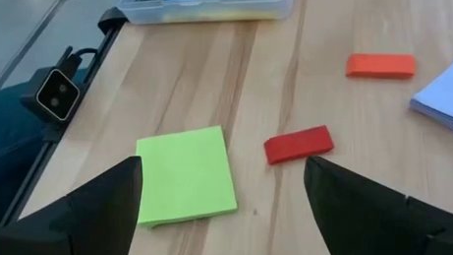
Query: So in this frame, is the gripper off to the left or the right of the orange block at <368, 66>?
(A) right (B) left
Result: B
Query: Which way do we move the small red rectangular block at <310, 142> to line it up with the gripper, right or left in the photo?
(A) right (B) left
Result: B
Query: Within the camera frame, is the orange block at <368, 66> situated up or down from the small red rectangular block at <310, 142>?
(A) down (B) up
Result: B
